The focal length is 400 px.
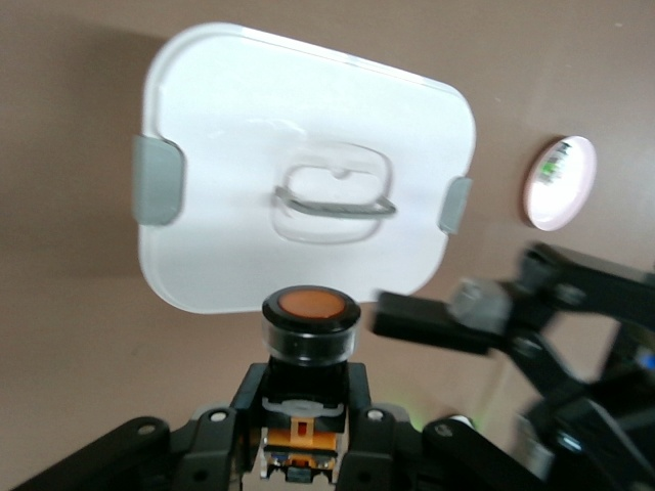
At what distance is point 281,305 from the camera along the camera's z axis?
0.461 feet

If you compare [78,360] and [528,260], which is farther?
[78,360]

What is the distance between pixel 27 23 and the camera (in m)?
0.341

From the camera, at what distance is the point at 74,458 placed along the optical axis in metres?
0.097

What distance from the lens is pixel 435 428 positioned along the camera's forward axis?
0.111 m

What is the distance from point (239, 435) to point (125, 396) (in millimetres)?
486

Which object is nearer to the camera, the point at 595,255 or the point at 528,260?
the point at 528,260

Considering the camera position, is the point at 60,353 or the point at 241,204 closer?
the point at 241,204

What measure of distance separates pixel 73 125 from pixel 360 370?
1.266 ft

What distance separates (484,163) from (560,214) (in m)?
0.265

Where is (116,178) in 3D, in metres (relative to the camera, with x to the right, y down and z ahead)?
(-0.227, -0.075, 0.417)

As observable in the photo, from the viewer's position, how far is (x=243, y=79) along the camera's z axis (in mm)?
292

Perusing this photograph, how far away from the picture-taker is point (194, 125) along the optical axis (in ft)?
0.951

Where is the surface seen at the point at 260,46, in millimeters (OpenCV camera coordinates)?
(-51, -149, 289)

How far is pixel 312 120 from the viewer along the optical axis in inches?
12.99

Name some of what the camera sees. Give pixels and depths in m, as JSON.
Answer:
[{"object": "orange switch", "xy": [307, 307], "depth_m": 0.141}]

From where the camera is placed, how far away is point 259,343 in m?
0.584

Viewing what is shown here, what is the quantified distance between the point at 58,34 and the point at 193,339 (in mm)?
365
